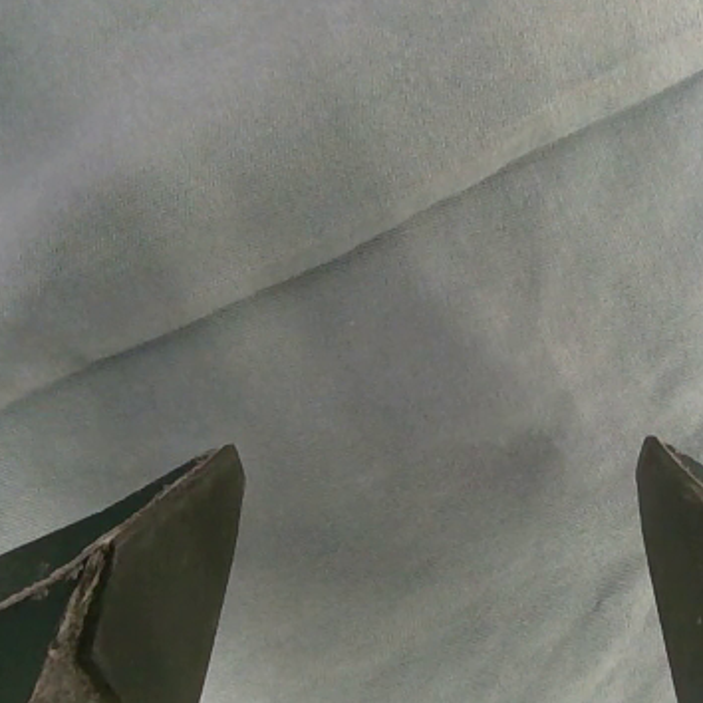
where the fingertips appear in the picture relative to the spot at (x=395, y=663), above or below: above
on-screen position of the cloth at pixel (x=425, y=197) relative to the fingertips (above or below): above
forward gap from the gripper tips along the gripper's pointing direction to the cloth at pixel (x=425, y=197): 0.047 m
